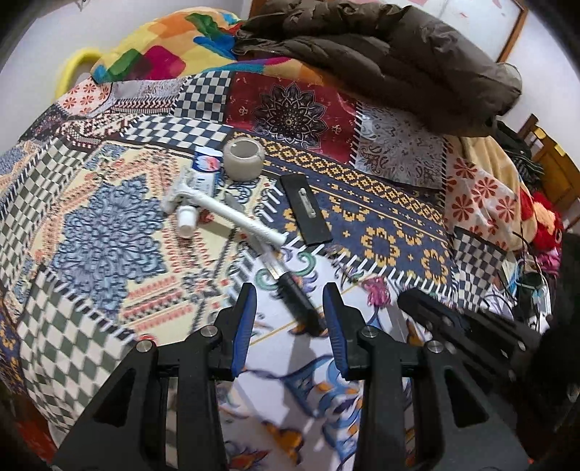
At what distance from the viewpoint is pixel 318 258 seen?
0.558ft

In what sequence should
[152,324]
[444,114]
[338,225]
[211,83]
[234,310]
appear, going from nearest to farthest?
[234,310], [152,324], [338,225], [444,114], [211,83]

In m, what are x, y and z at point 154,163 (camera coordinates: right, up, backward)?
(-0.136, 0.069, -0.185)

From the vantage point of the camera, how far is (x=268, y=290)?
149 mm

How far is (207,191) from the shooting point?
167mm

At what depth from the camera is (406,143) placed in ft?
0.91

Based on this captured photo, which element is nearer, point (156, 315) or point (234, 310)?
point (234, 310)

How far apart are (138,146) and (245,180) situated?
0.14 meters

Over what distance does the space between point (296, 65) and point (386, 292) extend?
31.9cm

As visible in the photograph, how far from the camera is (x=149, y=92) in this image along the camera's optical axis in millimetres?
309

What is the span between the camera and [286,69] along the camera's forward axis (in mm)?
259

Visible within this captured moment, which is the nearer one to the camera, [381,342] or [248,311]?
[381,342]

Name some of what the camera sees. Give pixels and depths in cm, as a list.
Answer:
- toothpaste tube (198,180): 17.2 cm
- white razor (221,210): 15.1 cm
- black strip (305,210): 18.8 cm
- brown jacket (381,54): 21.3 cm
- patchwork bedspread (381,232): 19.9 cm
- tape roll (243,154): 18.6 cm

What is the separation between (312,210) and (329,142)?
16.6 centimetres

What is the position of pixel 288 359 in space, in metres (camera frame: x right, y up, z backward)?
(-0.001, -0.082, -0.127)

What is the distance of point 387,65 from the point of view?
21.8 centimetres

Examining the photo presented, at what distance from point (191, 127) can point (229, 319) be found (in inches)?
9.02

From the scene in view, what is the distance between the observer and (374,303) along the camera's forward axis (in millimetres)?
160
